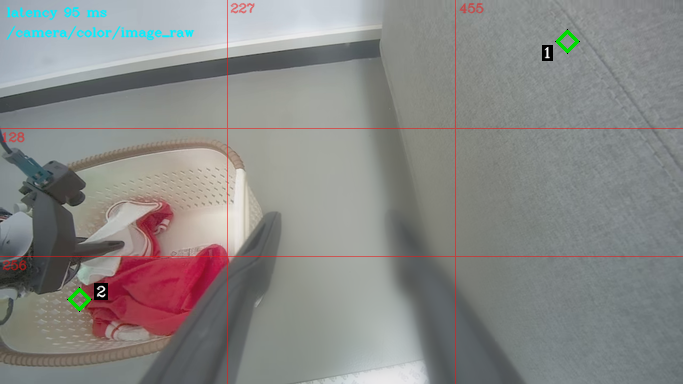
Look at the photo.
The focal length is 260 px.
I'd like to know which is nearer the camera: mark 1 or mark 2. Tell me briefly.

That would be mark 1.

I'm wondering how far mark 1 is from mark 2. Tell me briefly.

Approximately 0.564 m.

